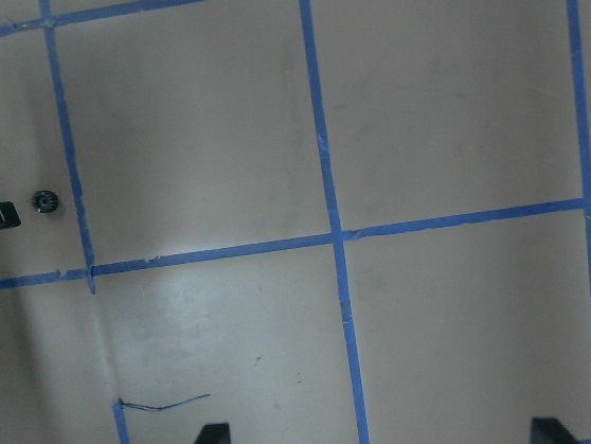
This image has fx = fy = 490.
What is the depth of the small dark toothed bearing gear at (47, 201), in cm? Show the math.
Physical size ≈ 2.6 cm
Edge pixels: (31, 201), (58, 201)
Apparent size = 58 - 31 = 27 px
Depth = focal length * physical size / apparent size = 490 * 2.6 / 27 = 47.2 cm
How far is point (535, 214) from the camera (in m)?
0.467
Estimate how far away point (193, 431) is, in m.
0.510
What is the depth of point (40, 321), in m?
0.502
